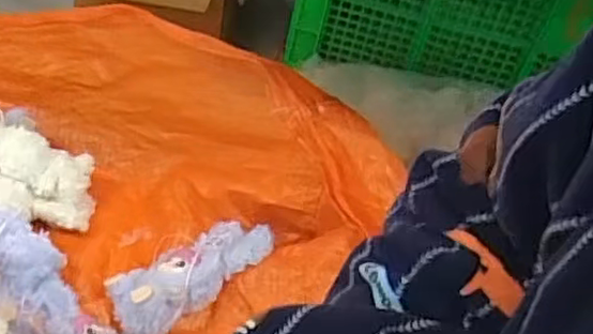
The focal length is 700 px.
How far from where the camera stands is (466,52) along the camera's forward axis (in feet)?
3.631

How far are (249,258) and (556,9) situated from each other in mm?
559

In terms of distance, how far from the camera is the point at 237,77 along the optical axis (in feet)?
3.097

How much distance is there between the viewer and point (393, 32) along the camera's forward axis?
44.02 inches

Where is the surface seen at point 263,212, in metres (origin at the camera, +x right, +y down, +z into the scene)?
(-0.046, 0.061, 0.948)

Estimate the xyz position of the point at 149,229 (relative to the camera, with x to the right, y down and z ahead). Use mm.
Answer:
(-208, 89, 968)

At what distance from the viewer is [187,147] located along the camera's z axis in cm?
101.9

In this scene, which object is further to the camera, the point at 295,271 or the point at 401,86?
the point at 401,86

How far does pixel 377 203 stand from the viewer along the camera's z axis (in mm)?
877

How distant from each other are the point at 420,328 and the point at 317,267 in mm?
544

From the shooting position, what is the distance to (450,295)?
1.193 ft

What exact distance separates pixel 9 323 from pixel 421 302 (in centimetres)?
48.6

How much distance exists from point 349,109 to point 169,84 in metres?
0.279

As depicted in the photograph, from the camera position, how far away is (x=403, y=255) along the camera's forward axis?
0.385 metres

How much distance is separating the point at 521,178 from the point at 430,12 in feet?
2.640

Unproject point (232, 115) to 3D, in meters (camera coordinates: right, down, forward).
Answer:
(-0.090, -0.073, 0.970)

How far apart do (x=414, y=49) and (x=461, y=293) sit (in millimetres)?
806

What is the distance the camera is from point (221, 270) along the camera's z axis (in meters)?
0.887

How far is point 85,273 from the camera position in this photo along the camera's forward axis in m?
0.911
